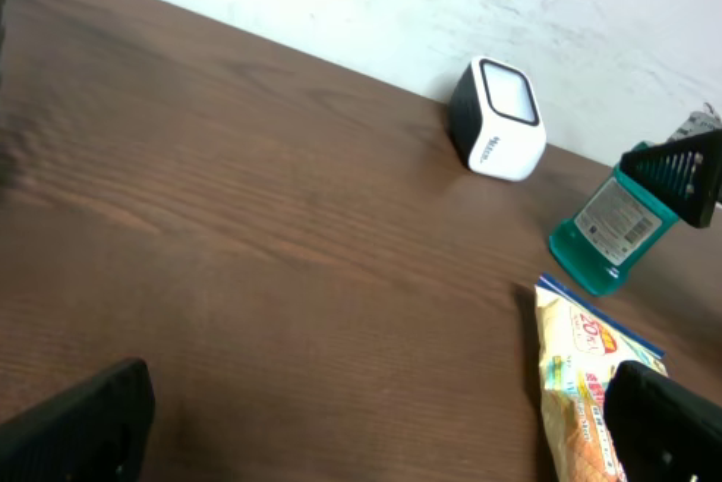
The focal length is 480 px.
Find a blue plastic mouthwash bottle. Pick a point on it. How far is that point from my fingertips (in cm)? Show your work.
Where the fingertips would meet: pixel (371, 388), depth ≈ 9.5 cm
Blue plastic mouthwash bottle: pixel (599, 242), depth ≈ 42.1 cm
Ahead = object depth − fingertip depth = 42.1 − 9.5 = 32.6 cm
Right of the fingertips ≈ 20.0 cm
Down from the fingertips ≈ -1.4 cm
Total distance = √(ahead² + right² + down²) = √(32.6² + 20.0² + (-1.4)²) = 38.3 cm
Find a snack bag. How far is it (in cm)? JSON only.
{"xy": [586, 343], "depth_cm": 32.1}
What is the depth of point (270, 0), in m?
0.540
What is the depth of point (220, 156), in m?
0.373
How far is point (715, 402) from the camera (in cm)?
39.9
